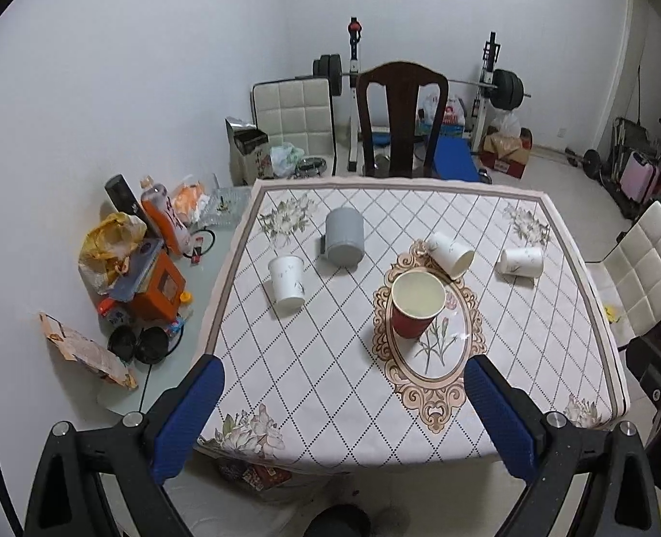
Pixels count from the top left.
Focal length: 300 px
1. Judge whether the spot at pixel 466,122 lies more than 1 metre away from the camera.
Yes
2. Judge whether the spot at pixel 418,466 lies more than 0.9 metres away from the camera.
No
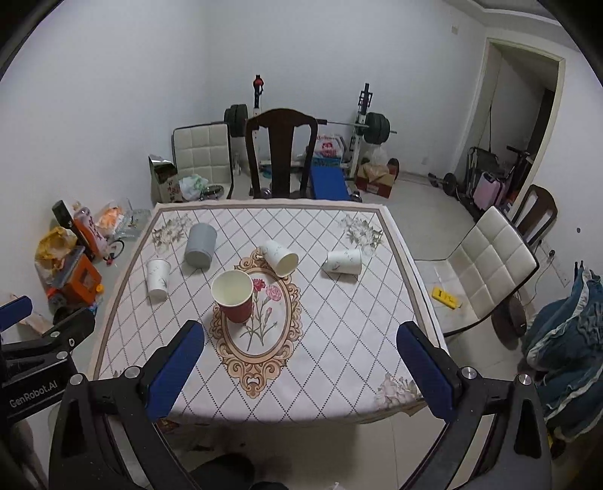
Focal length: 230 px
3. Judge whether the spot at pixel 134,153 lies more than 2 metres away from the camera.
No
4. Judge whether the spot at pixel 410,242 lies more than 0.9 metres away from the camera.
Yes
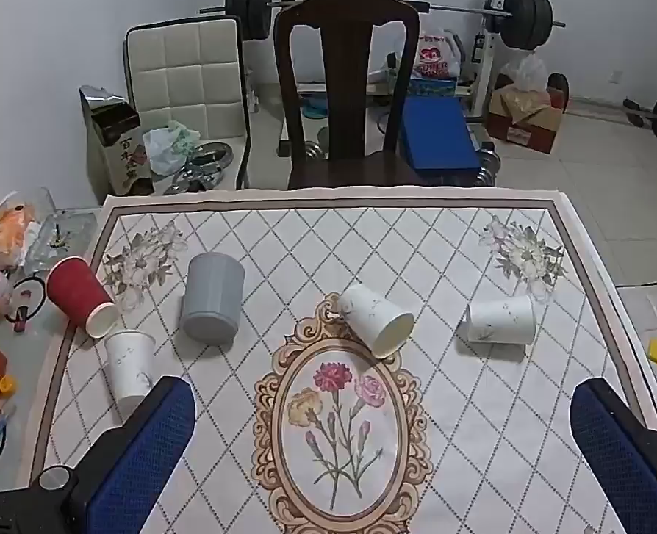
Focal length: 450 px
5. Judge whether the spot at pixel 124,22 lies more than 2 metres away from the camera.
No
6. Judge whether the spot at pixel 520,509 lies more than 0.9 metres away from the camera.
No
